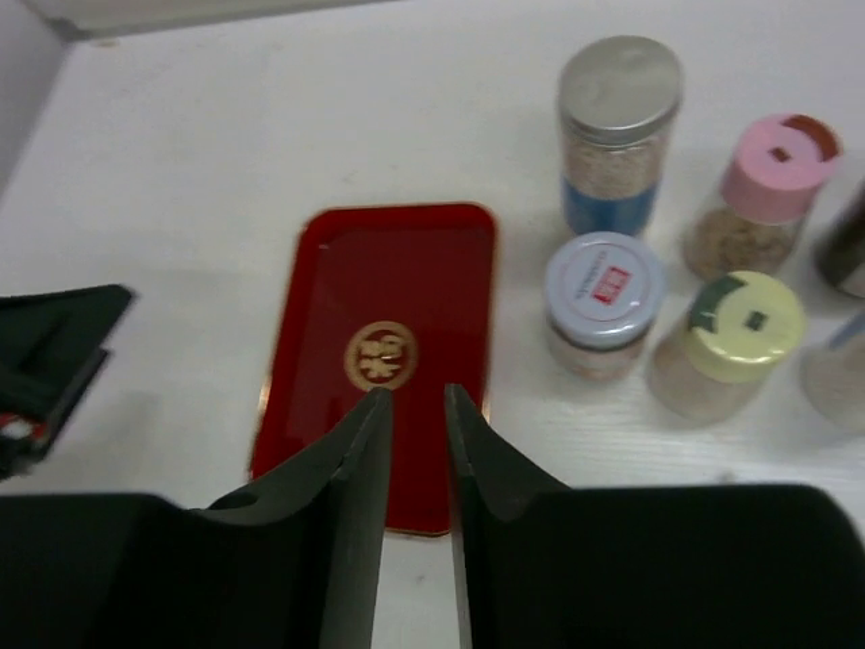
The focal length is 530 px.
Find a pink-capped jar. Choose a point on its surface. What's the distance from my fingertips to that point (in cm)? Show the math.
Where the fingertips would meet: at (417, 398), depth ~ 14.9 cm
Pink-capped jar: at (749, 223), depth ~ 28.9 cm
Ahead = object depth - fingertip depth = 28.9 - 14.9 = 14.0 cm
Right of the fingertips ~ 17.7 cm
Down from the fingertips ~ -7.7 cm
Total distance = sqrt(ahead**2 + right**2 + down**2) = sqrt(14.0**2 + 17.7**2 + (-7.7)**2) = 23.8 cm
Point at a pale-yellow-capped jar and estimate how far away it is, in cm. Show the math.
Position in the image: (744, 325)
Edges: (687, 312), (764, 379)
Span in the image = sqrt((764 - 687)**2 + (379 - 312)**2) = 102 px
Actual span ~ 4.6 cm
Depth = focal length * actual span / span in the image = 530 * 4.6 / 102 = 23.9 cm
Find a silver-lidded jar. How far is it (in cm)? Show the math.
Position in the image: (619, 87)
Edges: (561, 135), (668, 135)
Span in the image = 668 - 561 = 107 px
Actual span ~ 5.1 cm
Depth = focal length * actual span / span in the image = 530 * 5.1 / 107 = 25.3 cm
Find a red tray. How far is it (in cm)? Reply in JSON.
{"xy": [392, 283], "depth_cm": 41.6}
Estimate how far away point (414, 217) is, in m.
0.421
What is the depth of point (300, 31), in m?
0.550
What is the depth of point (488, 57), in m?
0.473
